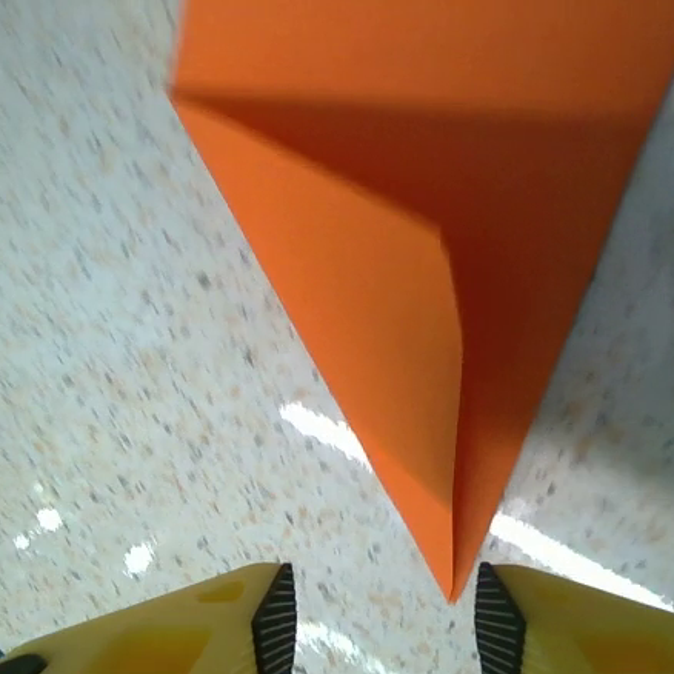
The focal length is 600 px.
Question: How far do the arm's fingertips sit from the orange-red paper sheet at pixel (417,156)? No need to be exact. Reply in plain English.
Answer: The orange-red paper sheet is located 3 inches from the end effector's fingertips.

